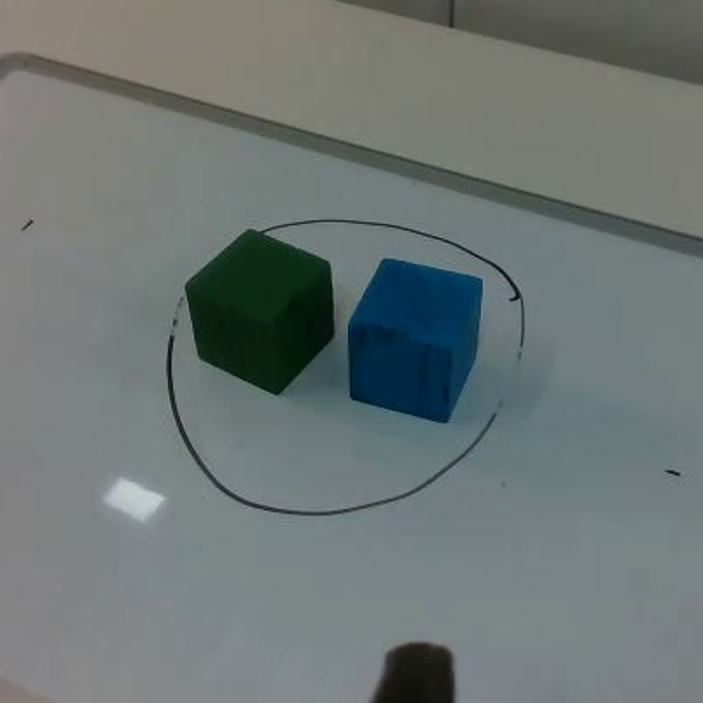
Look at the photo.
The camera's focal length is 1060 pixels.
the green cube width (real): 7.3 cm.
